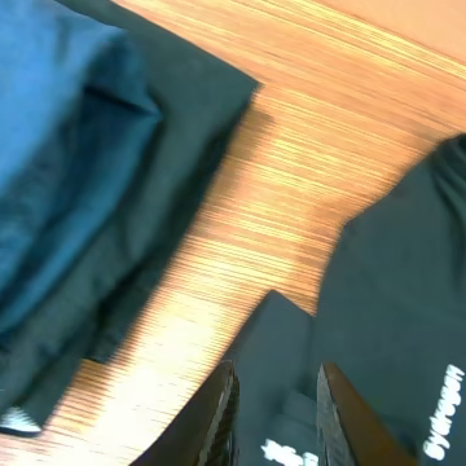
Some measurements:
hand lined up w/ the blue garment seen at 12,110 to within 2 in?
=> No.
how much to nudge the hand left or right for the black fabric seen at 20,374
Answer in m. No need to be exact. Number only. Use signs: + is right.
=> -0.12
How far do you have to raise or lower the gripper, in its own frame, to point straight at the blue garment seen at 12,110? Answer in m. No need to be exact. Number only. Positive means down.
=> -0.04
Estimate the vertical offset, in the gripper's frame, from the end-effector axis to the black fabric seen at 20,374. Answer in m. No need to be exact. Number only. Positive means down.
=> 0.07
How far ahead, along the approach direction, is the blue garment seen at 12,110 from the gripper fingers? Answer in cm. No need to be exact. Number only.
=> 11
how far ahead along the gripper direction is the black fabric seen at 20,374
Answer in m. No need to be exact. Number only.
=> 0.08
